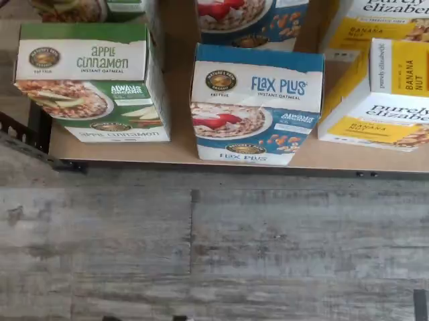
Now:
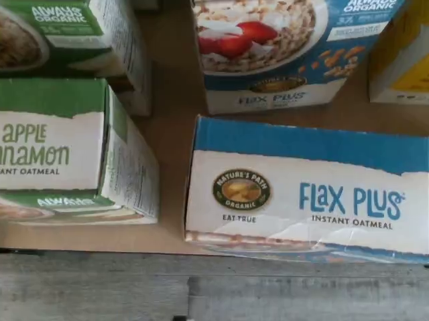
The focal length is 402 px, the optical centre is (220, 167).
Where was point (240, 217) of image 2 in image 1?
[220, 94]
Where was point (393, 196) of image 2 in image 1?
[301, 83]
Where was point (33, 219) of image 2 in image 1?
[95, 120]
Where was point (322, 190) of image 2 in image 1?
[263, 80]
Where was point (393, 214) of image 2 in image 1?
[300, 92]
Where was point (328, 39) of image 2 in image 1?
[276, 6]
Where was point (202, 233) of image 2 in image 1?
[199, 102]
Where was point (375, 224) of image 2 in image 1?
[290, 97]
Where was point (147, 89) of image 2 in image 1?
[163, 49]
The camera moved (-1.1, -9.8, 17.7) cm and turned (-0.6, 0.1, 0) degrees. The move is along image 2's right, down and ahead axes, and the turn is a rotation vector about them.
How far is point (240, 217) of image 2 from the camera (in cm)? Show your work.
Same point in image 1: (220, 94)
Lens distortion: small
Without the rotation = (220, 94) rotated by (0.6, -0.1, 0) degrees = (219, 90)
Shift in y = 90 - 217 = -127 px
Pixels from centre = 90 - 167 = -77 px
Depth = (focal length × move down - pixels from centre × move ahead) / shift = (402 × (-9.8) - (-77) × 17.7) / (-127) = (-3939.6 - (-1362.9)) / (-127) = -2576.7 / (-127) = 20.3 cm
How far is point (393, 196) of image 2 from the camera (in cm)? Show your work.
Same point in image 1: (301, 83)
Lens distortion: small
Without the rotation = (301, 83) rotated by (0.6, -0.1, 0) degrees = (300, 79)
Shift in y = 79 - 196 = -117 px
Pixels from centre = 79 - 167 = -88 px
Depth = (focal length × move down - pixels from centre × move ahead) / shift = (402 × (-9.8) - (-88) × 17.7) / (-117) = (-3939.6 - (-1557.6)) / (-117) = -2382 / (-117) = 20.4 cm
